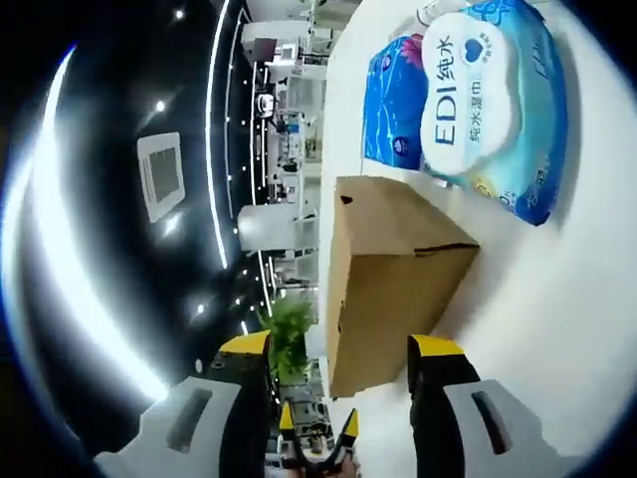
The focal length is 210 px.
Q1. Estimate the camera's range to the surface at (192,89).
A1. Approx. 2.17 metres.

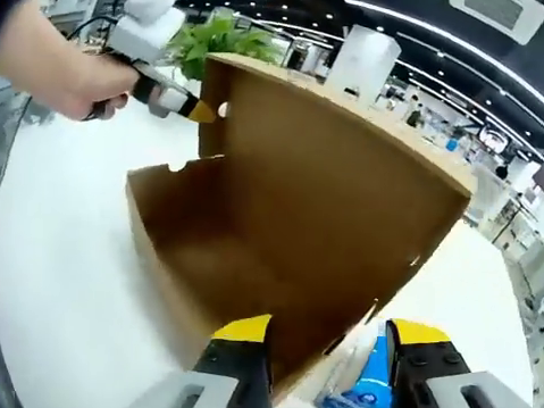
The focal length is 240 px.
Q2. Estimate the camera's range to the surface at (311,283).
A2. Approx. 0.26 metres.

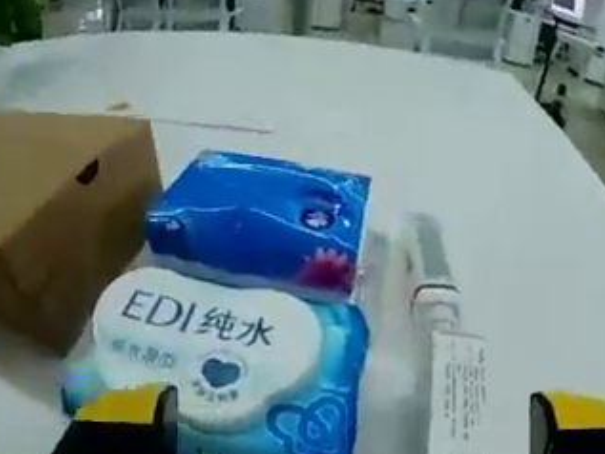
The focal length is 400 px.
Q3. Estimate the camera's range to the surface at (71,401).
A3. Approx. 0.15 metres.

